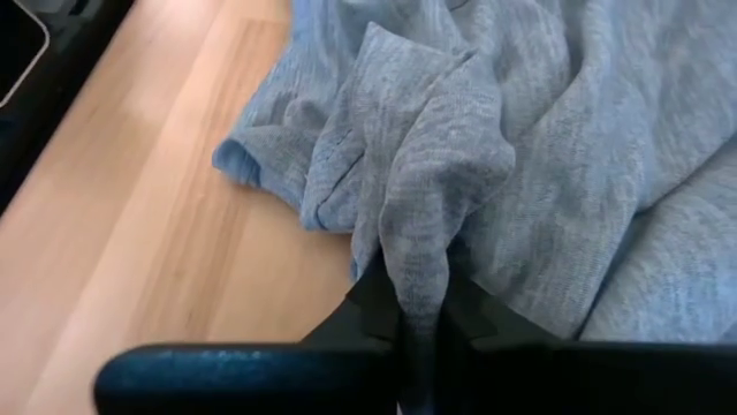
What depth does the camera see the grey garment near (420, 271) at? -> It's 8.5 cm away.
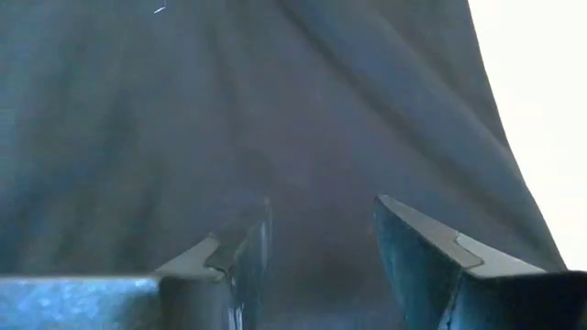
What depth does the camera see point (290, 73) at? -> It's 17.4 cm away.
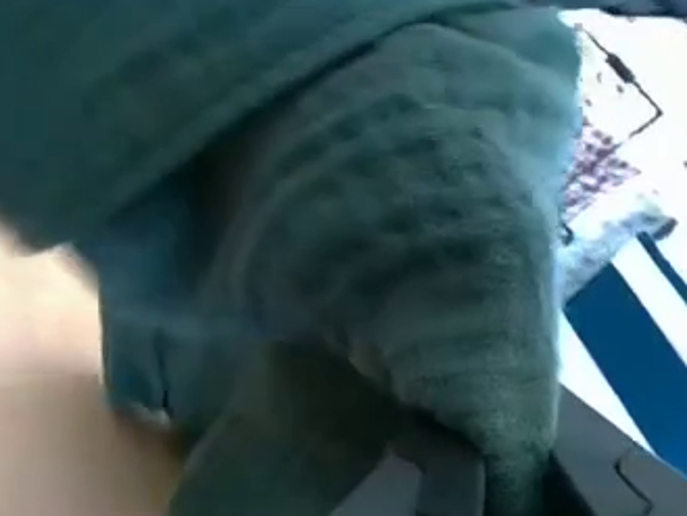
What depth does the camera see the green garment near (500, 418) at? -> It's 7.5 cm away.
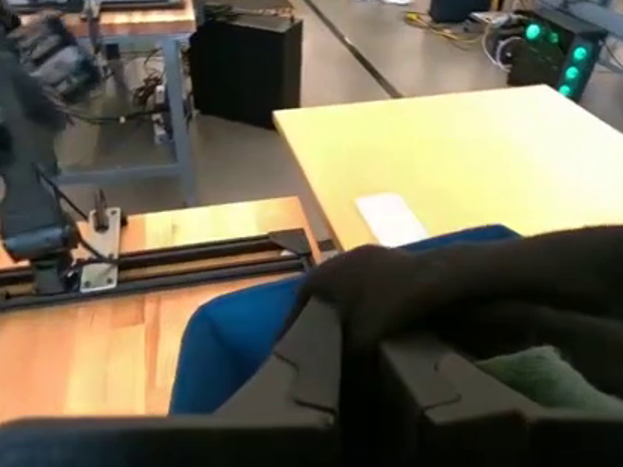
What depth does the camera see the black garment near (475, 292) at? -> It's 9.9 cm away.
